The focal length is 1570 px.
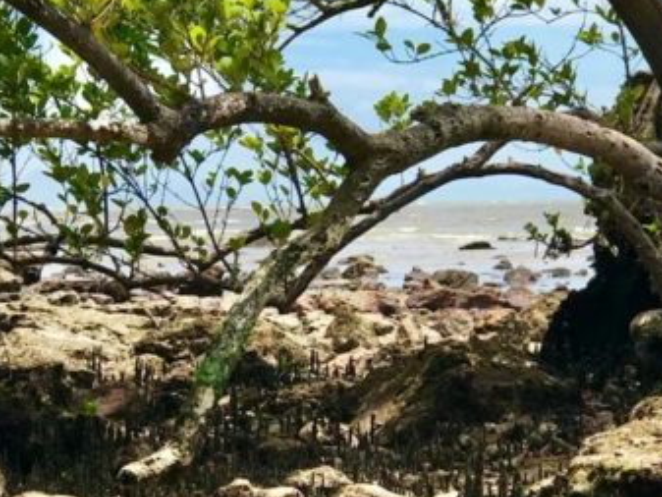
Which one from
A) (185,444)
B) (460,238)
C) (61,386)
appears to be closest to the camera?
(185,444)

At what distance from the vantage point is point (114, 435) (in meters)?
9.39

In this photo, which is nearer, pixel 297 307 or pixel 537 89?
pixel 537 89

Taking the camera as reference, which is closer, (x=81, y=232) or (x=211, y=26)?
(x=211, y=26)

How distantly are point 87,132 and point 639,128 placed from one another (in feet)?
19.4

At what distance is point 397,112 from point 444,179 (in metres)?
0.87

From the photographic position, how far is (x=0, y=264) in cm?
1325

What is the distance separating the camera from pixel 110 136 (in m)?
7.30

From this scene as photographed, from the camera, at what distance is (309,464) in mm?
8971

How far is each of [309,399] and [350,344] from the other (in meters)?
3.11

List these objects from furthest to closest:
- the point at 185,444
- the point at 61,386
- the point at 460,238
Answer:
1. the point at 460,238
2. the point at 61,386
3. the point at 185,444

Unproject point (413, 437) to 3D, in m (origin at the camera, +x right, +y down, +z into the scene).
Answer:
(0.51, 1.17, 9.72)

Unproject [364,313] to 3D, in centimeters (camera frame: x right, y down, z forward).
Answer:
(37, 73, 1762)

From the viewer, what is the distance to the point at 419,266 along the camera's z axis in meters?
32.4

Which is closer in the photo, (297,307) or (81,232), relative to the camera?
(81,232)

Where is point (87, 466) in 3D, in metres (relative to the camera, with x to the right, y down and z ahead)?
(-1.35, 1.21, 8.62)

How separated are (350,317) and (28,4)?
754 centimetres

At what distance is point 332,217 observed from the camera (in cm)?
803

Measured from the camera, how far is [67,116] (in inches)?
390

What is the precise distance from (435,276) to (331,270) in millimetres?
4530

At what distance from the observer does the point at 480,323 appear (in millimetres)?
15622

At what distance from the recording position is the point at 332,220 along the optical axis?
8001 mm

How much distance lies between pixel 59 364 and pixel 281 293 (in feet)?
8.13
